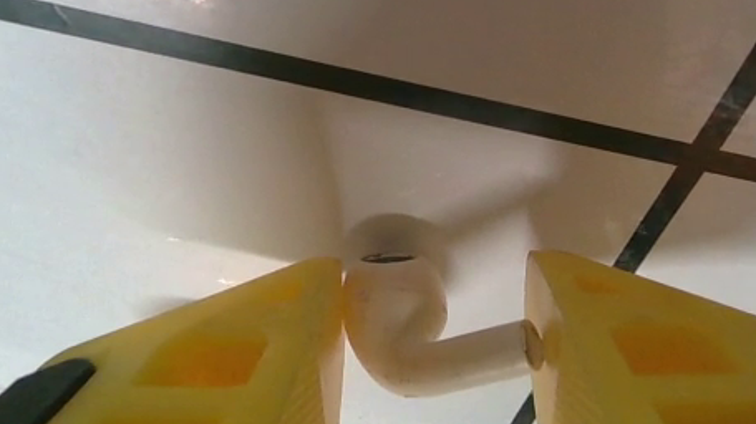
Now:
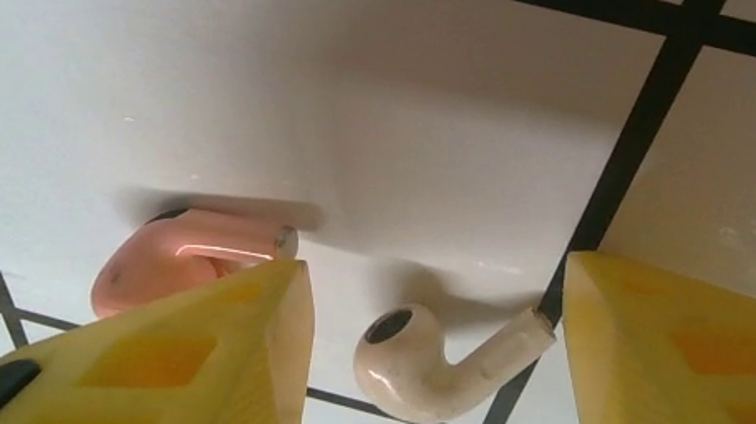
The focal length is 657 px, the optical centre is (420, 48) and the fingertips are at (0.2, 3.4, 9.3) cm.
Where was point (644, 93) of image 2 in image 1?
[653, 208]
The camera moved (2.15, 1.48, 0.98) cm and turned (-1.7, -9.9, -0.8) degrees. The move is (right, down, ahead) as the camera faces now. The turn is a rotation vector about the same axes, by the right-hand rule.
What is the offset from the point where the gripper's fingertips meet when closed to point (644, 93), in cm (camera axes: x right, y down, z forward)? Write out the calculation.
Match in image 1: (653, 208)
Lens distortion: small
With the camera's turn undone = (653, 208) rotated by (1.7, 9.9, 0.8) degrees = (786, 204)
Disparity in x = 786 - 644 = 142 px
Pixels from centre = 786 - 420 = 366 px
Depth = (focal length × move right - pixels from centre × move ahead) / disparity = (657 × 2.15 - 366 × 0.98) / 142 = (1412.55 - 358.68) / 142 = 1053.87 / 142 = 7.4 cm
Right of the camera = (x - centre x) × depth / focal length = (644 - 420) × 7.4 / 657 = 2.5 cm
Down from the camera = (y - centre y) × depth / focal length = (93 - 48) × 7.4 / 657 = 0.5 cm
Offset = (right, down, depth) - fingertips = (2.5, 0.5, 7.4) - (0.2, 3.4, 9.3) = (2.3, -2.9, -1.9) cm
Between the fingers? no
